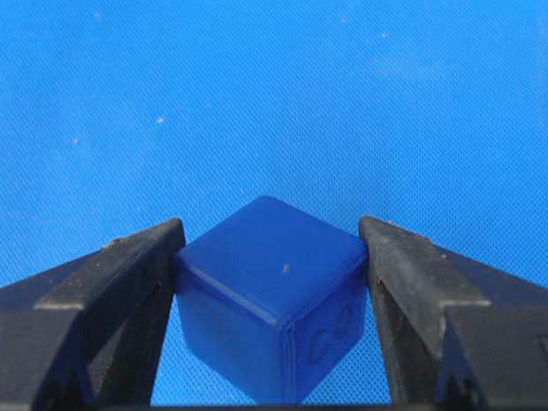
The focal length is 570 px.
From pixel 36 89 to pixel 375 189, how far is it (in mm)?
146

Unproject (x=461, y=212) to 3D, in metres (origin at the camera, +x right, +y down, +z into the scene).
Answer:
(0.073, 0.003, 0.224)

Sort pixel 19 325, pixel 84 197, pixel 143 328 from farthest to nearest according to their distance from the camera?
pixel 84 197, pixel 143 328, pixel 19 325

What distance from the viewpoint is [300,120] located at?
23.5cm

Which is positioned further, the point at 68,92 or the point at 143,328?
the point at 68,92

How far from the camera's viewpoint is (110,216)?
0.225 meters

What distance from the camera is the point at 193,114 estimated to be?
0.236 meters

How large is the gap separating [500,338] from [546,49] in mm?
200

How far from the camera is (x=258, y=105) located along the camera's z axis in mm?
237

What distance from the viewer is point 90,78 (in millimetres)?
241

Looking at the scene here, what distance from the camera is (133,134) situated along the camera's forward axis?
0.234m

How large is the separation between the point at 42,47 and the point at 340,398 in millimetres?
187

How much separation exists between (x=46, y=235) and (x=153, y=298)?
0.338ft

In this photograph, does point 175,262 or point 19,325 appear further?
point 175,262

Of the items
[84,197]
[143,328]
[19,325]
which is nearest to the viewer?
[19,325]

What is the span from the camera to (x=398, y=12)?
0.248 metres

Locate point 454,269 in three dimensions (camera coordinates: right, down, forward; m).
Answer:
(0.034, 0.012, 0.109)

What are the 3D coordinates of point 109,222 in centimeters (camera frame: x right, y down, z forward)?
(-6.4, 0.7, 22.4)

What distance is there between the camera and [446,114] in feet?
0.772

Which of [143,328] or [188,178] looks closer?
[143,328]

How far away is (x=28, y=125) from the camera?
9.28 inches

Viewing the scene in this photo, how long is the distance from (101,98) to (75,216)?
51mm
